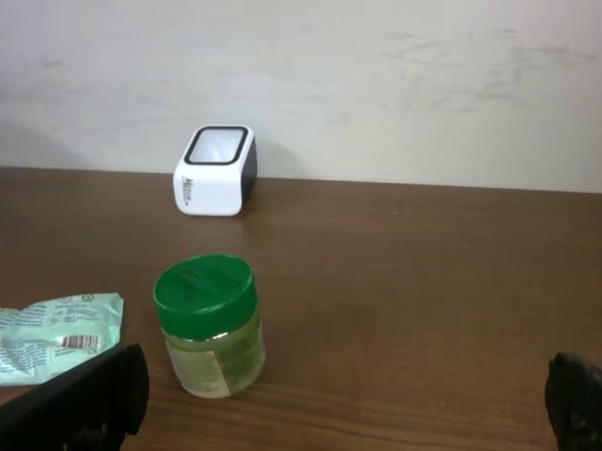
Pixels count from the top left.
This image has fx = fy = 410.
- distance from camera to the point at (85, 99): 0.676 meters
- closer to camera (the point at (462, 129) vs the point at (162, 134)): the point at (462, 129)
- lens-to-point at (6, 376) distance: 0.307 meters
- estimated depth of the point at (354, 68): 0.558 meters
